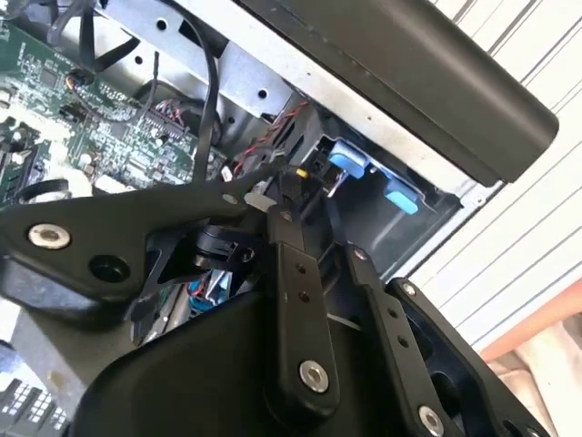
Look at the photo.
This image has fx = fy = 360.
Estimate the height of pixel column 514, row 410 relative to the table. 25.3 centimeters
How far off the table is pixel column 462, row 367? 24.1 centimeters
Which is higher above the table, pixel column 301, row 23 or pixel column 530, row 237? pixel column 301, row 23
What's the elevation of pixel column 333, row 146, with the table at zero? 14.5 centimeters
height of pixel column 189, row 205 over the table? 21.1 centimeters
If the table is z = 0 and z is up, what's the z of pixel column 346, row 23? 16.5 centimeters
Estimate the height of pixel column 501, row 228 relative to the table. 0.0 centimeters
